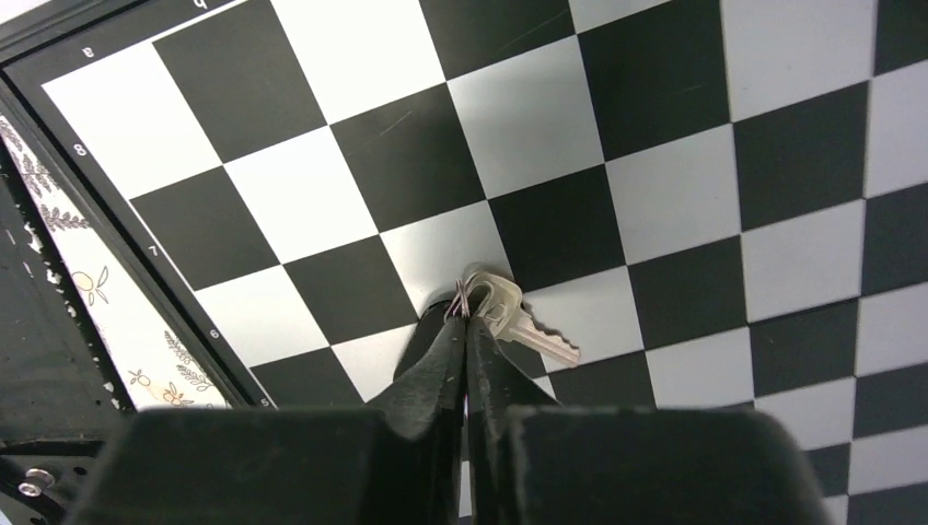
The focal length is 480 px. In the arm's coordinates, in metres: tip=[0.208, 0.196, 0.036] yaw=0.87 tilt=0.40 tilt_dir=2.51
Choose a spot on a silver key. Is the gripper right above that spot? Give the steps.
Silver key: pixel (526, 322)
Spot straight below the gripper: (467, 307)
Gap right in the image ≈ 0.019 m
Gap up in the image ≈ -0.006 m
Image right, in the arm's axes = (cos(yaw), sin(yaw)) = (cos(0.87), sin(0.87)) = (0.645, 0.764)
Image up, in the arm's axes = (-sin(yaw), cos(yaw)) = (-0.764, 0.645)
Move = gap right × image right + gap up × image up = 0.019 × (0.645, 0.764) + (-0.006) × (-0.764, 0.645) = (0.017, 0.011) m
Target = tip + move = (0.208, 0.196) + (0.017, 0.011) = (0.225, 0.207) m
Length of the move = √(0.017² + 0.011²) = 0.02025 m
Lined up (within 0.02 m)? 0.02025 ≥ 0.02, so no
